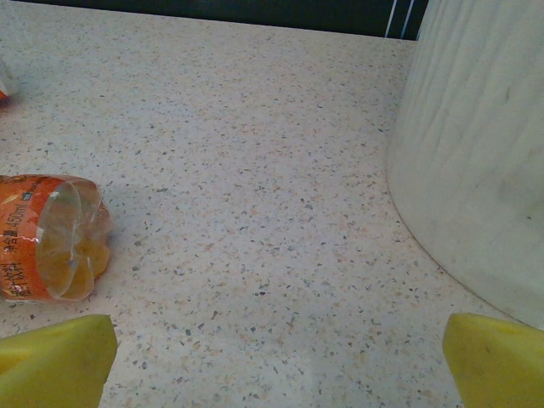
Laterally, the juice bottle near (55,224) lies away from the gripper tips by 3.9 inches to the left.
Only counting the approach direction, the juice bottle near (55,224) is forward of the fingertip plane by 2.3 inches.
